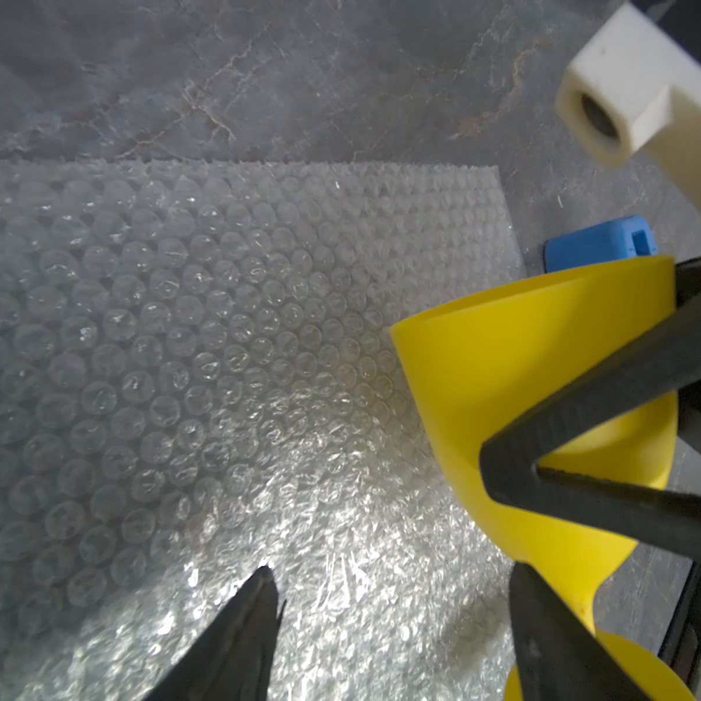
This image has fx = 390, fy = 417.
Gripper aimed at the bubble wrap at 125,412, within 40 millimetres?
nope

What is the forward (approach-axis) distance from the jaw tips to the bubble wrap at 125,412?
1.5 inches.

